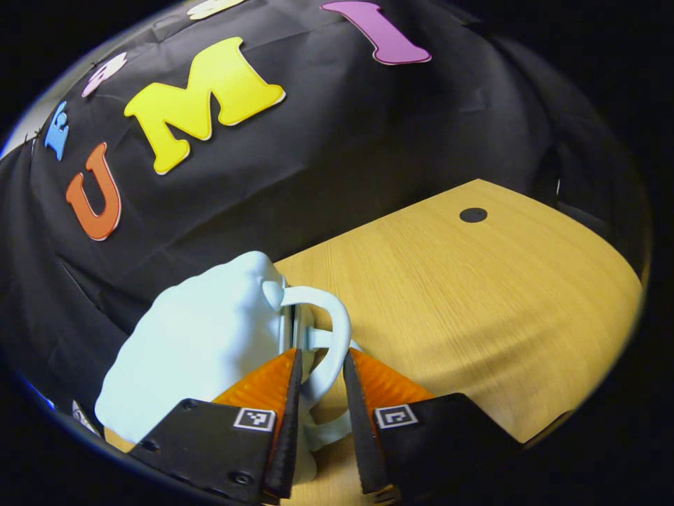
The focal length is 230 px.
What distance separates the spot at pixel column 355, row 232 from the wooden table located at column 471, row 295? (in cm)
29.4
What distance separates the spot at pixel column 321, row 204 from the spot at pixel column 288, row 211? (in cm)
7.0
What distance separates the spot at pixel column 496, row 213 from the spot at pixel column 401, row 291? (in cm)
26.2
